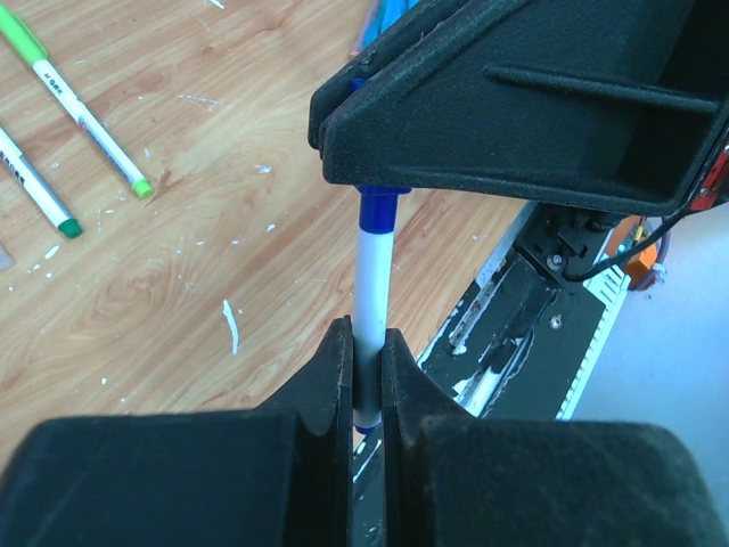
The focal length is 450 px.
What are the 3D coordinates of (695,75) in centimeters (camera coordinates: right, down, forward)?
(6.7, -4.2, 9.1)

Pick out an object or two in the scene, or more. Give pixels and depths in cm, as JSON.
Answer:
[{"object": "pen", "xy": [373, 285], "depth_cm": 11.4}]

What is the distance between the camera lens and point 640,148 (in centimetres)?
10.1

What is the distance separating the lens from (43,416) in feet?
0.744

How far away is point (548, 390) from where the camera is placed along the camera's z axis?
34.7cm

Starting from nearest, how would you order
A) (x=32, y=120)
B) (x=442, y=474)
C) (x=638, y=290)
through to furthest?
(x=442, y=474), (x=32, y=120), (x=638, y=290)

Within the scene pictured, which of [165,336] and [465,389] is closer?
[165,336]

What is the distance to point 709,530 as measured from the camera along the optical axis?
1.19 inches

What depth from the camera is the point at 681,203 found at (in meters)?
0.098

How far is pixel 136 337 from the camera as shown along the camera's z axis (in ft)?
0.828

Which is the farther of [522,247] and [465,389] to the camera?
[522,247]

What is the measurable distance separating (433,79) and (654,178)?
0.189ft

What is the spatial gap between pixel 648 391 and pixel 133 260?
0.420 metres

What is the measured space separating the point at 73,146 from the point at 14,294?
0.094 m

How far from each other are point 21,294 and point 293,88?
0.734ft

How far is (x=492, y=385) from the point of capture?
0.332m

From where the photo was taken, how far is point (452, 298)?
340 millimetres

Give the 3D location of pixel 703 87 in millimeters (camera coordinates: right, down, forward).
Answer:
(68, -39, 90)
